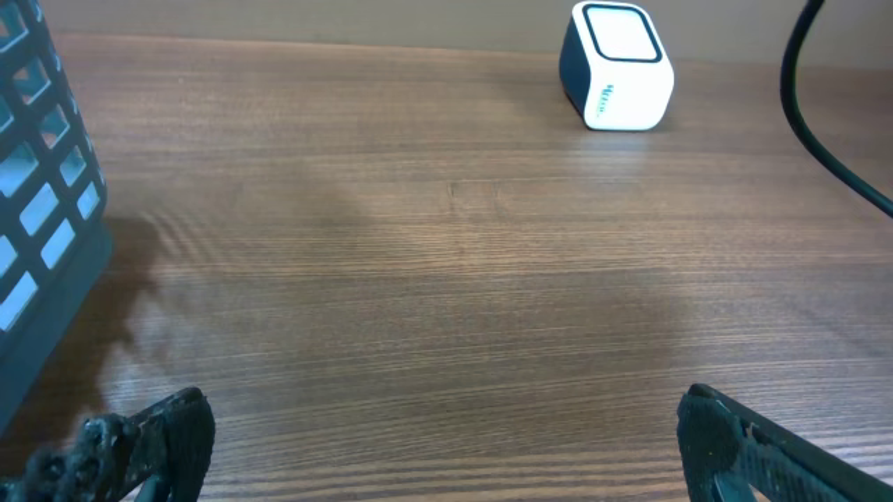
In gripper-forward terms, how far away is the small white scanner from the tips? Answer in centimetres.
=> 39
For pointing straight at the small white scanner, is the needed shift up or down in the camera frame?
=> up
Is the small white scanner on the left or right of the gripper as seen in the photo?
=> right
